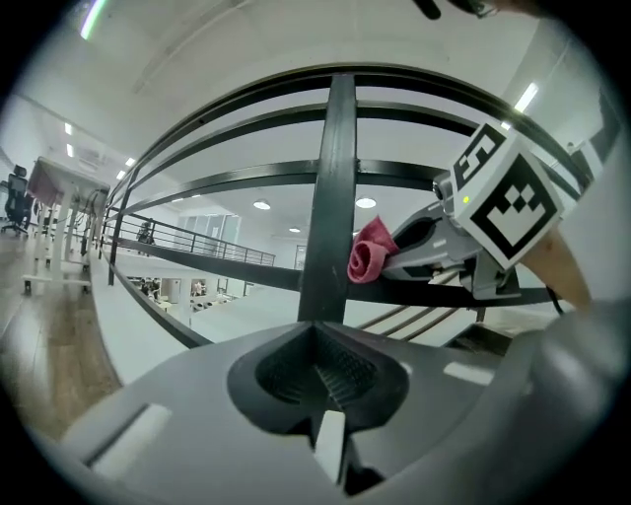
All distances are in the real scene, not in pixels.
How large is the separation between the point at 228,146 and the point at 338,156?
4.285 meters

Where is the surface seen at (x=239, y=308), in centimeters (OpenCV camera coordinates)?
(-92.1, 69.8, 168.6)

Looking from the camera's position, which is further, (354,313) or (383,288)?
(354,313)

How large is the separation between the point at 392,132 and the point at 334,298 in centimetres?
368.9

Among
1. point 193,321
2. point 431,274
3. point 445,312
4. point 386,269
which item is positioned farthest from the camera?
point 193,321

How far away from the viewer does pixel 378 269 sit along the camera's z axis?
17.5 centimetres

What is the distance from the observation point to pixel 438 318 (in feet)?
3.692

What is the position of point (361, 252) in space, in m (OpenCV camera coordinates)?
(0.059, -0.001, 0.178)

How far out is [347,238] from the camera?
0.171m

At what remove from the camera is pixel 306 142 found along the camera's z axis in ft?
9.947

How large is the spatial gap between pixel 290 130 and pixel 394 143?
230.7 cm

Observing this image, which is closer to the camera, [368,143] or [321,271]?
[321,271]

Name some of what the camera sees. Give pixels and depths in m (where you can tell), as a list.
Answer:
- post [330, 188]: 0.184 m
- cloth [370, 252]

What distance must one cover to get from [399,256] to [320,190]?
0.415 ft

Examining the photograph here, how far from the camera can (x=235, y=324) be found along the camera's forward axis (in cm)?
166.0

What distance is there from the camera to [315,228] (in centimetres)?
18.0

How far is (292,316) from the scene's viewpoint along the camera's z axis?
4.951ft

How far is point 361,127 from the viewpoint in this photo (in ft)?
7.887
